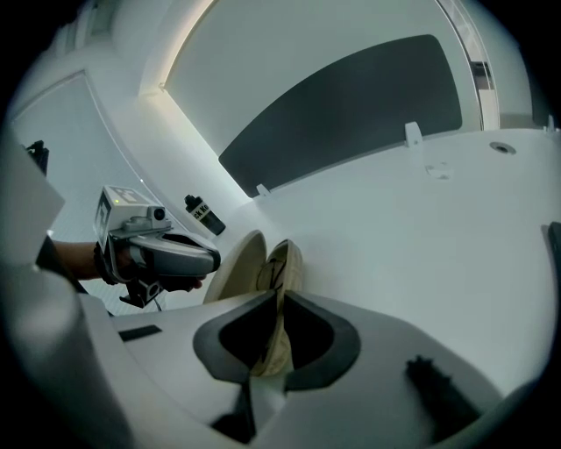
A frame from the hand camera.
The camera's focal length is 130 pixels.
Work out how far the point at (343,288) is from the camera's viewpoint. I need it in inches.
5.3 in
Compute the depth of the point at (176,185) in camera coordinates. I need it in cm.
57.7 cm
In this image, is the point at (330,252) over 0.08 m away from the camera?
Yes
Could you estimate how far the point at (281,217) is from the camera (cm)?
33.6 cm
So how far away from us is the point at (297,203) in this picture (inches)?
13.4 in
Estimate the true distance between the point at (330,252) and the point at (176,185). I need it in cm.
77.9 cm
